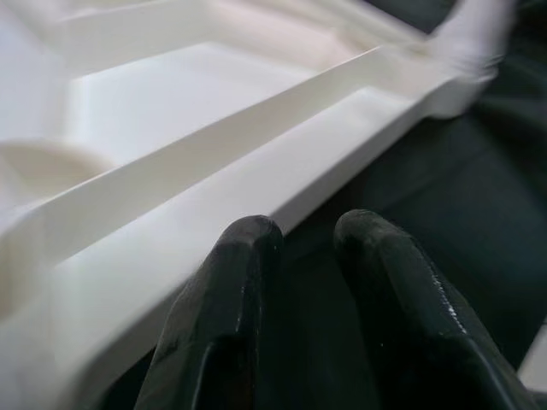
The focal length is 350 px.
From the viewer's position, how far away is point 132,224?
0.14 m

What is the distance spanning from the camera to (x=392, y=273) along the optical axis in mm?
66

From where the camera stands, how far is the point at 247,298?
2.47 inches

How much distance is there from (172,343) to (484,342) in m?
0.05

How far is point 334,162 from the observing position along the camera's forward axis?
0.19m

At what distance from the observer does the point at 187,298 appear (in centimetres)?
6.4

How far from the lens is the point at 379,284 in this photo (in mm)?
69

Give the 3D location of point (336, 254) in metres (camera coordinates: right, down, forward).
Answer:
(0.018, 0.015, 0.099)

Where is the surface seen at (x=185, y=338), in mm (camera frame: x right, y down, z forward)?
(-15, 22, 57)

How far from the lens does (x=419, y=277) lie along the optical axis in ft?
0.21

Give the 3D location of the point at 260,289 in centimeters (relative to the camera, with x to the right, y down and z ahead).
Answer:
(-0.3, 1.7, 6.8)

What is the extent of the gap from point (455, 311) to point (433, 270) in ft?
0.03

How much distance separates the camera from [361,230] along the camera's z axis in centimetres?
8.2

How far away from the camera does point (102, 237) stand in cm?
12.7
